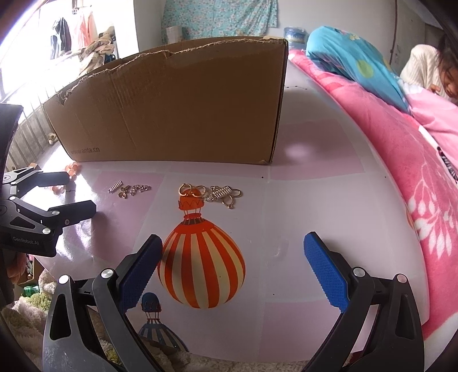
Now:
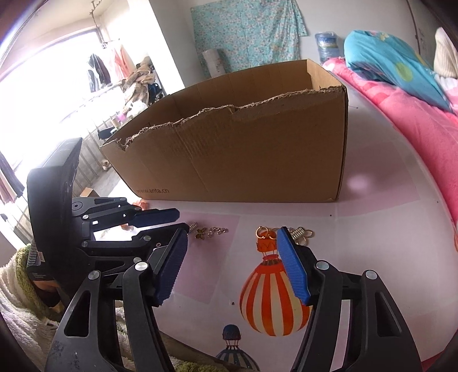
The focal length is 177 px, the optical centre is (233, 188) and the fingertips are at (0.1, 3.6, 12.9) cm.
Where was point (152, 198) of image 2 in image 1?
[84, 159]
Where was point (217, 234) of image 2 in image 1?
[139, 191]
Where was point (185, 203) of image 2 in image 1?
[114, 163]
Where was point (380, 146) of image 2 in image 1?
[325, 122]
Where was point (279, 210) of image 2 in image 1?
[207, 169]
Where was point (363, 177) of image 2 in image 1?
[303, 146]
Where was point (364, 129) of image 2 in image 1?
[309, 107]
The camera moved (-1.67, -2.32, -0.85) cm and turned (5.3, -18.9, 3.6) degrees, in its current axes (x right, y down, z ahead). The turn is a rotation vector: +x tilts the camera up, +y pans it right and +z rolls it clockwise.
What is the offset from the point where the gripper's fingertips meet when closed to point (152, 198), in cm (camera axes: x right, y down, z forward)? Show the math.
Match in image 1: (84, 159)
Lens distortion: too large to triangulate
Depth ≈ 23.4 cm
Right of the camera ≈ -11.7 cm
Down from the camera ≈ 1.4 cm
Offset = (right, down, depth) − fingertips = (-11.7, 1.4, 23.4) − (0.1, 3.6, 12.9) = (-11.8, -2.2, 10.5) cm
If I closed now, would that point be between the fingertips? no
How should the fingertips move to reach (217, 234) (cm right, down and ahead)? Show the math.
Match in image 1: (139, 191)
Lens distortion: large, but it has little effect on this depth
Corrected for the turn = (139, 191) rotated by (-5.3, 18.9, -3.6) degrees = (205, 210)
Disparity in y = 210 − 234 = -24 px
Pixels from centre = 210 − 188 = 22 px
Depth = (focal length × move down − pixels from centre × move ahead) / disparity = (177 × (-2.32) − 22 × (-0.85)) / (-24) = (-410.64 − (-18.7)) / (-24) = -391.94 / (-24) = 16.3 cm
Right of the camera = (x − centre x) × depth / focal length = (217 − 233) × 16.3 / 177 = -1.5 cm
Down from the camera = (y − centre y) × depth / focal length = (234 − 188) × 16.3 / 177 = 4.2 cm
Offset = (right, down, depth) − fingertips = (-1.5, 4.2, 16.3) − (0.1, 3.6, 12.9) = (-1.6, 0.6, 3.4) cm
If I closed now, would that point be between the fingertips? no
